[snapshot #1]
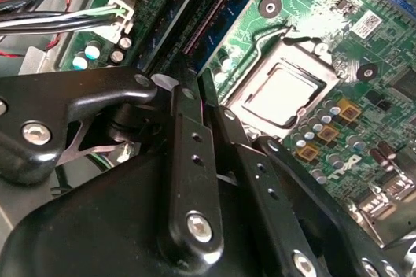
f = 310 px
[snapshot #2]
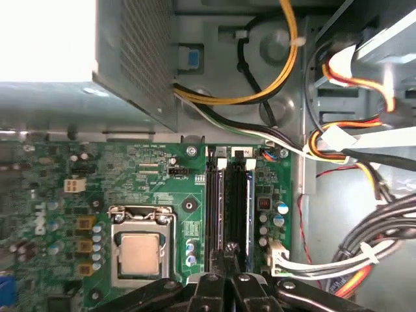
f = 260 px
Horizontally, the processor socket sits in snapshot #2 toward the left.
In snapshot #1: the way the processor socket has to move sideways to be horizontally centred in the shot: left.
